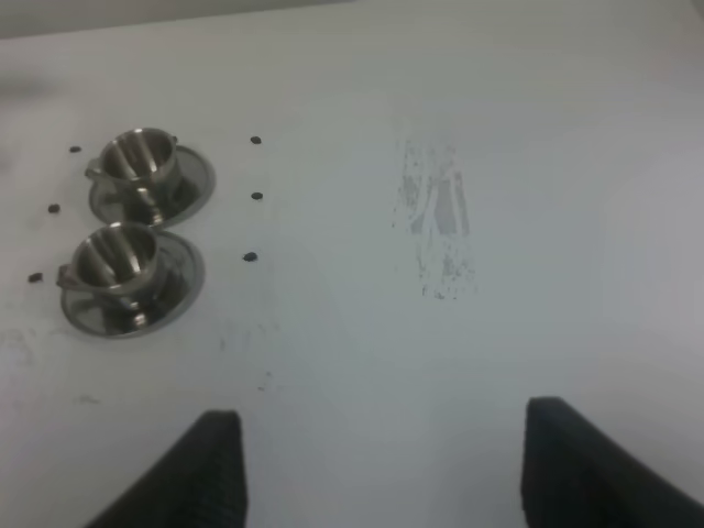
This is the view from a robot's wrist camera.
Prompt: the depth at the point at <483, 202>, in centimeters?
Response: 49.5

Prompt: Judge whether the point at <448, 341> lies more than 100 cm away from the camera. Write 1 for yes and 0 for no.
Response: 0

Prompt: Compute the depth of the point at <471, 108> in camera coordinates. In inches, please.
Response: 22.4

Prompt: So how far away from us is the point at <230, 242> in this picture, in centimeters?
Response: 49.6

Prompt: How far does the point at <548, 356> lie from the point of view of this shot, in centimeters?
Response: 40.9

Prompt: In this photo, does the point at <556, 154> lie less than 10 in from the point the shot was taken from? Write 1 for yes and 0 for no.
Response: 0

